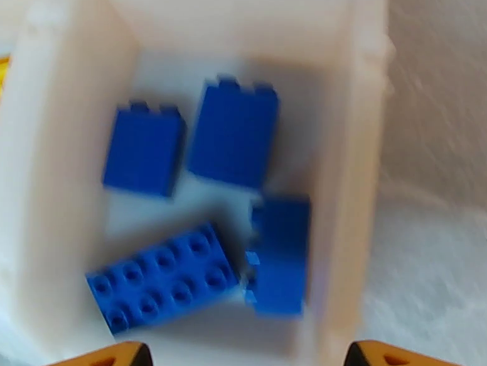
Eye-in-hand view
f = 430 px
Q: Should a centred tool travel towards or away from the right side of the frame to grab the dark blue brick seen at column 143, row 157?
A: Away from
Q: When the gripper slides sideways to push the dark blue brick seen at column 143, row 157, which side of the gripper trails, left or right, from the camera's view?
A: Right
